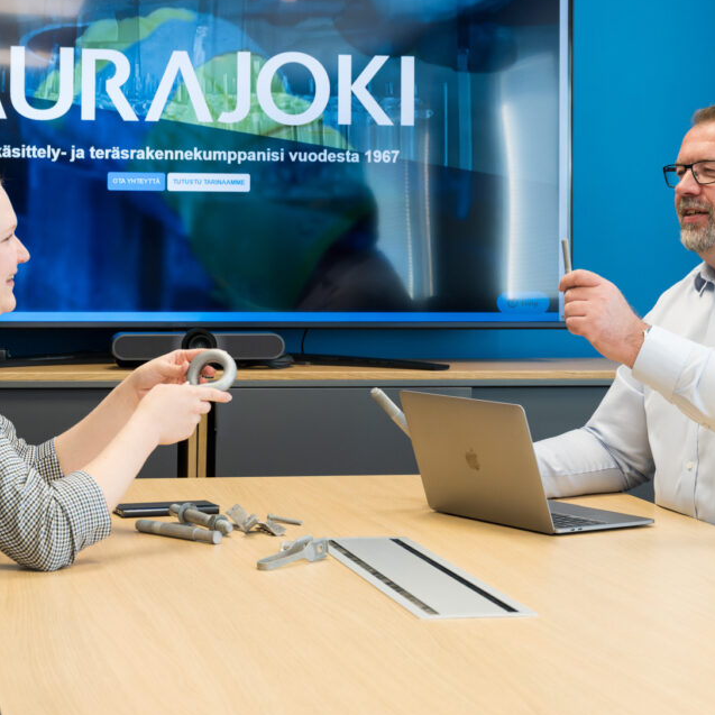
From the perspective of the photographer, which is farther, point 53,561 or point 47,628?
point 53,561

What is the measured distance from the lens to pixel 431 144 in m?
3.54

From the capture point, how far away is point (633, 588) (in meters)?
1.34

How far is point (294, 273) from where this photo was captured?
11.4 ft

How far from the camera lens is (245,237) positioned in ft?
11.4

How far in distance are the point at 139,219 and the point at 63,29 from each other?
0.64m

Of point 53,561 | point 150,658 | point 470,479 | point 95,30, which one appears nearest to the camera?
point 150,658

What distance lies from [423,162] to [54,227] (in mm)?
1218

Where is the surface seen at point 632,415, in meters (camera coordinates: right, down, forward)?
(0.56, 0.12, 2.19)

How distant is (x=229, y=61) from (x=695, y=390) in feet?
7.14

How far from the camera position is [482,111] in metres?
3.56

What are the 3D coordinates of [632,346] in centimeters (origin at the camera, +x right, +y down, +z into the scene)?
(47, -2, 183)

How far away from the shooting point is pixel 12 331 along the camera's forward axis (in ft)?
11.8

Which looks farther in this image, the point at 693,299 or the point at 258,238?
the point at 258,238

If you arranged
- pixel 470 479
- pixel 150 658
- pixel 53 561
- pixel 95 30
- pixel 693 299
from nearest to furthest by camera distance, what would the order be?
pixel 150 658 → pixel 53 561 → pixel 470 479 → pixel 693 299 → pixel 95 30

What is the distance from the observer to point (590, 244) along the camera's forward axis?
155 inches

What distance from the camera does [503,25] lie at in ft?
11.7

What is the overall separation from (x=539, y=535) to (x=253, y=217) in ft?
6.77

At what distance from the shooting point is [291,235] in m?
3.49

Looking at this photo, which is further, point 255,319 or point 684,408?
point 255,319

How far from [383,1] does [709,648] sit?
111 inches

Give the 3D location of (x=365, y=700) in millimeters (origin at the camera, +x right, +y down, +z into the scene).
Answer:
(7, 300, 937)

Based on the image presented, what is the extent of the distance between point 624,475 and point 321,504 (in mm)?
649
